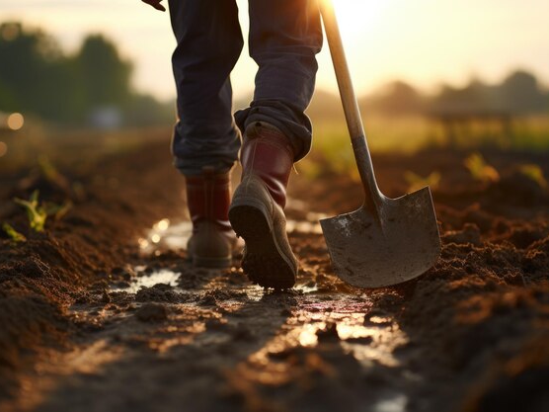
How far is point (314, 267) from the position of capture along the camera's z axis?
3.15 m

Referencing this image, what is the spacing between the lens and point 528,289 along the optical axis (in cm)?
204

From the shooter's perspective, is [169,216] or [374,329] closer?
[374,329]

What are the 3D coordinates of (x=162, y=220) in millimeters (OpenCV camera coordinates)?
(-830, 110, 5239)

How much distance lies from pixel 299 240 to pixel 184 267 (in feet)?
2.91

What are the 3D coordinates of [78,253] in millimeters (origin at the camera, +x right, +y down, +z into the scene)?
(-897, 217, 3243)

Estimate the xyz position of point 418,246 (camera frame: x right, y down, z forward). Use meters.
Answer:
(0.49, 0.14, 2.41)

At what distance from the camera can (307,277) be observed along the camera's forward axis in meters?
2.91

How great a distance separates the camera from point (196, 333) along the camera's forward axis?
196 centimetres

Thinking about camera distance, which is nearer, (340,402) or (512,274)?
(340,402)

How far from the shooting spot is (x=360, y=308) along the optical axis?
228cm

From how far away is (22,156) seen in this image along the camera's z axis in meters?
17.7

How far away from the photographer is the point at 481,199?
509 centimetres

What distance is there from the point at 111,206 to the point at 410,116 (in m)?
21.5

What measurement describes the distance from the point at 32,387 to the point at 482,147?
13.9 metres

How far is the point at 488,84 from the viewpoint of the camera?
149 feet

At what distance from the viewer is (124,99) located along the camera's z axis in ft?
261

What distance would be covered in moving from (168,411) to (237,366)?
29 cm

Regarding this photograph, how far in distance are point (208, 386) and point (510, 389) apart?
617mm

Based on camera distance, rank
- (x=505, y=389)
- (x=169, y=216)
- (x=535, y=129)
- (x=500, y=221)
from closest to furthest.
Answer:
(x=505, y=389)
(x=500, y=221)
(x=169, y=216)
(x=535, y=129)

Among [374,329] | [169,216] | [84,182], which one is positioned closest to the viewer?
[374,329]

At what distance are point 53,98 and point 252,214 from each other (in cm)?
6531

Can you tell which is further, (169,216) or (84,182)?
(84,182)
